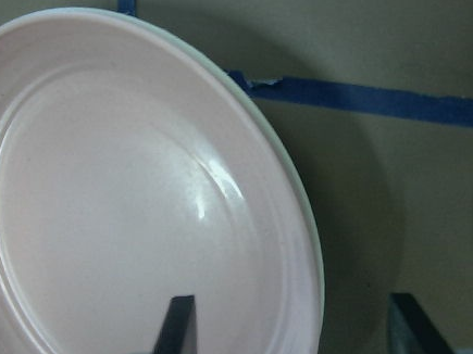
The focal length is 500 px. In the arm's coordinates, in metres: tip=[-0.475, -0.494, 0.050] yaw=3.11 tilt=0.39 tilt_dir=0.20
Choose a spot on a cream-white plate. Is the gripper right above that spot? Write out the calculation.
Cream-white plate: pixel (103, 180)
Spot straight below the gripper: (313, 279)
Gap right in the picture ~ -0.107 m
Gap up in the picture ~ 0.023 m
Picture right, in the arm's axes = (cos(yaw), sin(yaw)) = (cos(3.11), sin(3.11)) = (-1.000, 0.032)
Picture up, in the arm's axes = (-sin(yaw), cos(yaw)) = (-0.032, -1.000)
Move = gap right * picture right + gap up * picture up = -0.107 * (-1.000, 0.032) + 0.023 * (-0.032, -1.000) = (0.106, -0.026) m
Goal = tip + move = (-0.475, -0.494) + (0.106, -0.026) = (-0.369, -0.520) m
Length of the move = sqrt(0.106**2 + (-0.026)**2) = 0.109 m
Lined up (within 0.02 m)? 0.109 >= 0.02, so no
